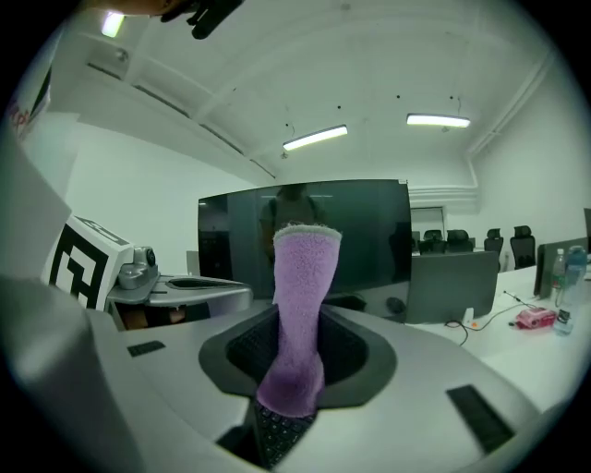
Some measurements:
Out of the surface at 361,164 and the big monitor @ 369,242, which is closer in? big monitor @ 369,242
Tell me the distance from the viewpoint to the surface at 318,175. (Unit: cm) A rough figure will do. 353
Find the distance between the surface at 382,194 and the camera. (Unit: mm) 301
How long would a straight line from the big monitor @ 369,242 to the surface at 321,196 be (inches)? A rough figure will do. 6
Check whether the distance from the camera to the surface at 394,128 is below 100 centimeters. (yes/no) No
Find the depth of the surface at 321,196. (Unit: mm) 327
